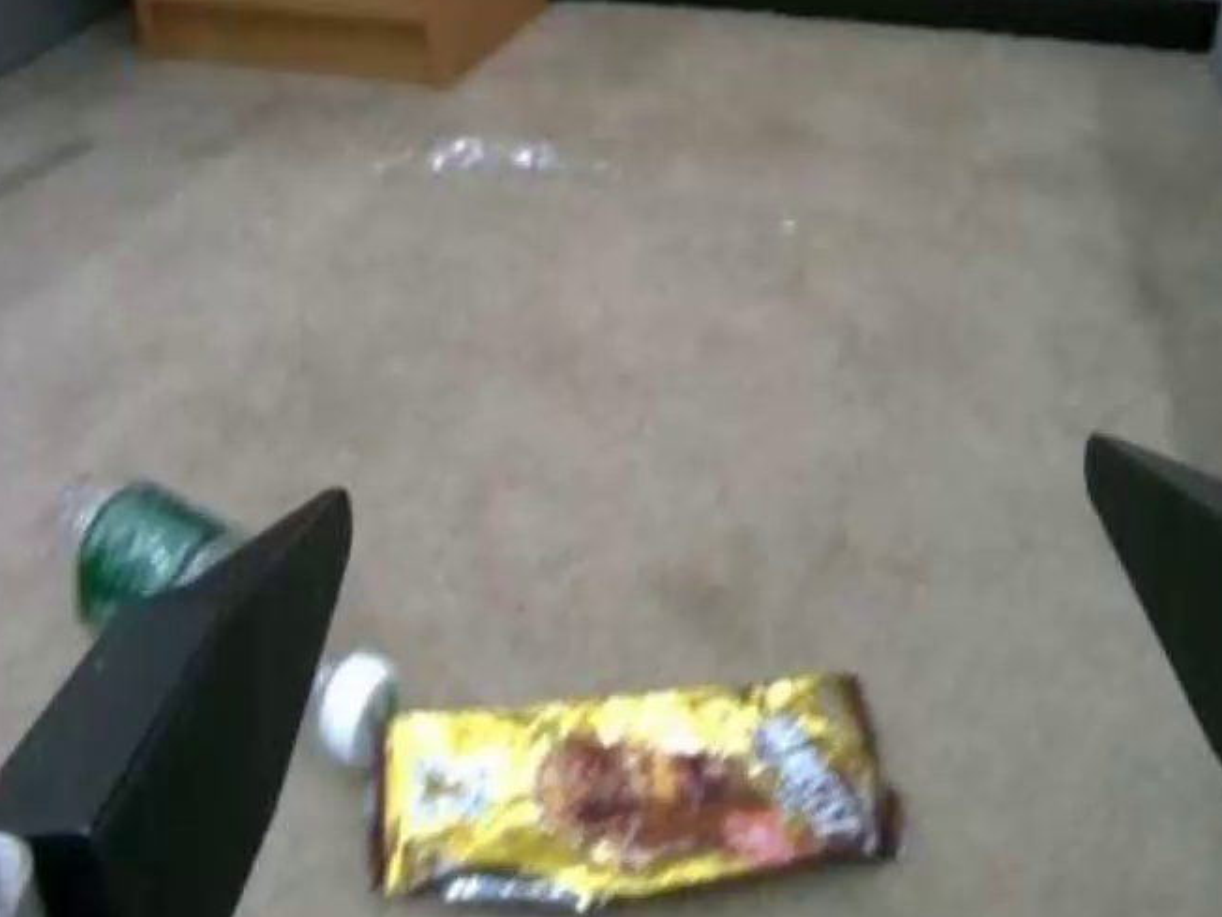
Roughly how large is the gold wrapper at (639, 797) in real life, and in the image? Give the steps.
Actual span ≈ 19.6 cm
Edges: (377, 821), (881, 776)
Apparent span = √((881 − 377)² + (821 − 776)²) = 506 px
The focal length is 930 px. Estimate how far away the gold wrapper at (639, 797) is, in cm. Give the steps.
Distance from the camera = focal length × actual span / apparent span = 930 × 19.6 / 506 = 36.0 cm
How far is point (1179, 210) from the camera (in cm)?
77.7
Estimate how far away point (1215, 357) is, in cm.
61.6
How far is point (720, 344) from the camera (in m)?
0.63
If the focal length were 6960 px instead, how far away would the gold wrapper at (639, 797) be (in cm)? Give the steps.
Distance from the camera = focal length × actual span / apparent span = 6960 × 19.6 / 506 = 269.6 cm
